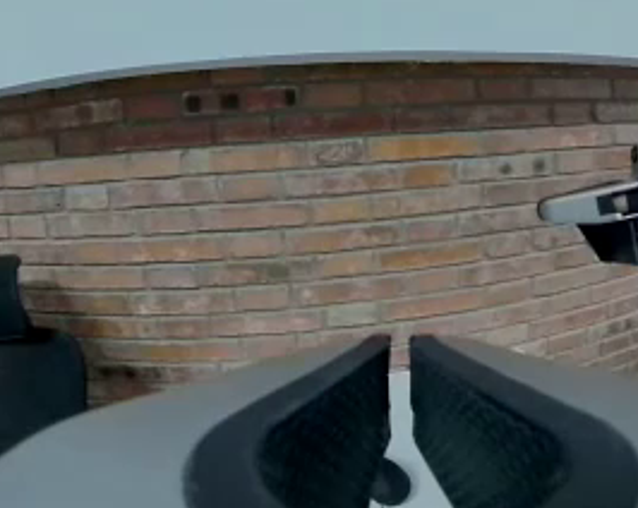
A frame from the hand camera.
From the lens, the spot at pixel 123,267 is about 77.6 centimeters away.
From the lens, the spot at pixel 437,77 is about 63.9 centimeters away.
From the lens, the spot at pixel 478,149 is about 68.5 centimeters away.
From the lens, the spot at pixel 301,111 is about 67.0 centimeters away.
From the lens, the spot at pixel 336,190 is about 71.8 centimeters away.
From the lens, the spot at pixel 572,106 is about 64.6 centimeters away.
